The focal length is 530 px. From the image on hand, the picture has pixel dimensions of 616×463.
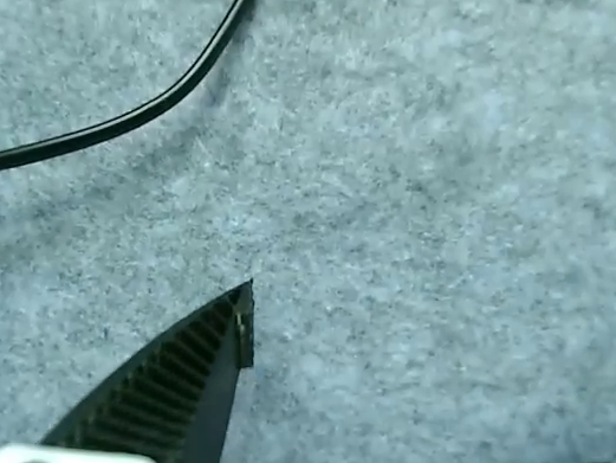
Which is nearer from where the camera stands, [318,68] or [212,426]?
[212,426]

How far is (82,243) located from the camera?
13.8 centimetres

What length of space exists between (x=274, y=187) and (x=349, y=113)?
0.082 ft

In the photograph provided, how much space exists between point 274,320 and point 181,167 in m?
0.045

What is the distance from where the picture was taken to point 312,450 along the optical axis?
14.0cm

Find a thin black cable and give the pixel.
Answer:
[130, 119]

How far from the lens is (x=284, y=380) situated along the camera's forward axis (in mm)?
138

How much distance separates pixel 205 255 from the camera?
13.5cm

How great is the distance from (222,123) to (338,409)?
77mm

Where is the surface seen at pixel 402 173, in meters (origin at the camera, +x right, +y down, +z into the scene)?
(0.022, -0.014, 0.126)

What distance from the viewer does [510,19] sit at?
119 mm

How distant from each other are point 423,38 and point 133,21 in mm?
69

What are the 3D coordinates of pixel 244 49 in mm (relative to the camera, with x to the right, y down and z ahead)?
(-15, -43, 126)

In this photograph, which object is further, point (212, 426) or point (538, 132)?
point (538, 132)

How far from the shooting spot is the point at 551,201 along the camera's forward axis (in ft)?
0.407

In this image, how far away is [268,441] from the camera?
14.1 centimetres

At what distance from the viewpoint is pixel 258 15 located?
0.124 m
